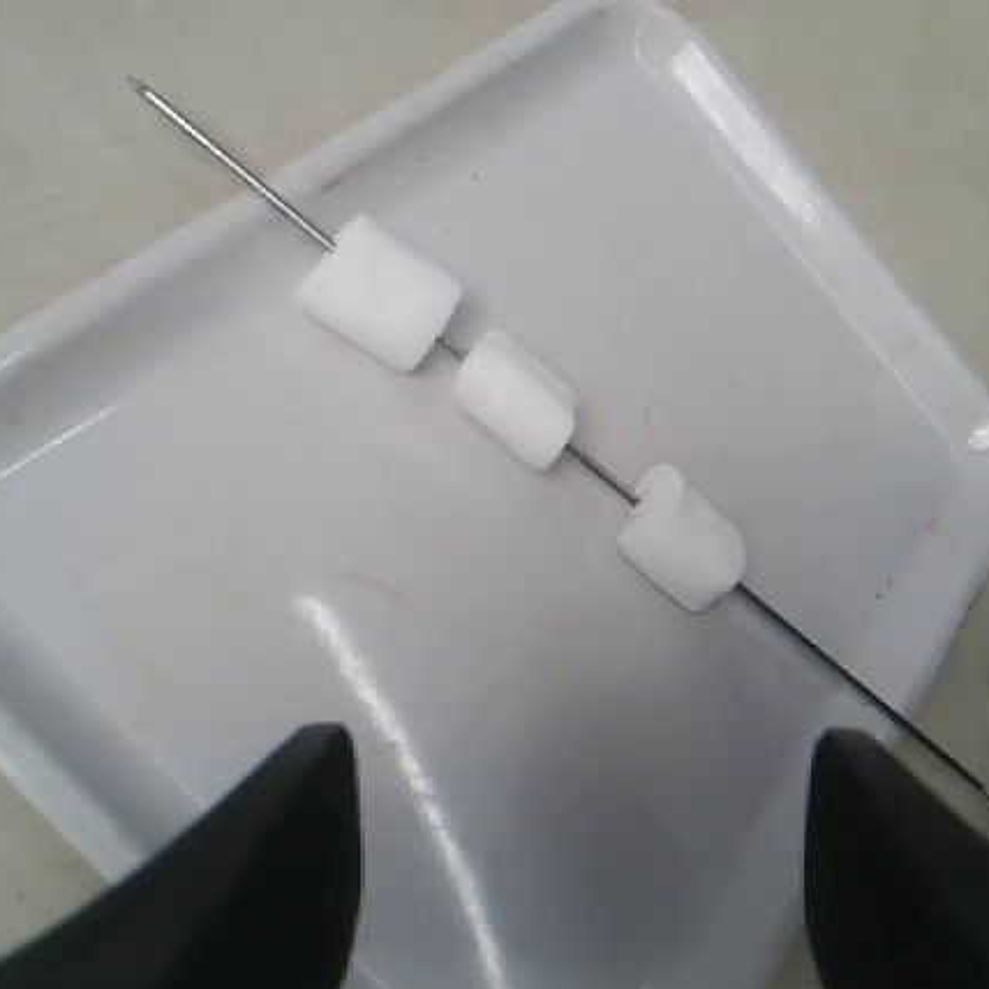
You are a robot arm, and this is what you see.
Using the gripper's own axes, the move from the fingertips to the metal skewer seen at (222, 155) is 8 cm to the left, 5 cm up and 16 cm forward.
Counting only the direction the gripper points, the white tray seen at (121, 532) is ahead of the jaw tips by 10 cm.
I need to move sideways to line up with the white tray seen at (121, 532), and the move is 9 cm to the left.
